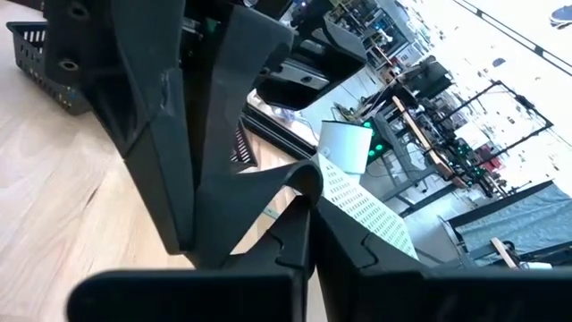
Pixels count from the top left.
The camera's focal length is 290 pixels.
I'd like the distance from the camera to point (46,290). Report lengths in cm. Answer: About 24.7cm
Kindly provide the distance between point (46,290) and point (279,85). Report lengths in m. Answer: About 0.265m
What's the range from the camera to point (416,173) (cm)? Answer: About 333.5cm
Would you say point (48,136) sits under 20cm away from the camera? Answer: No
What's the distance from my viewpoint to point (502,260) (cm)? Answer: About 261.9cm
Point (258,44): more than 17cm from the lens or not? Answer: No
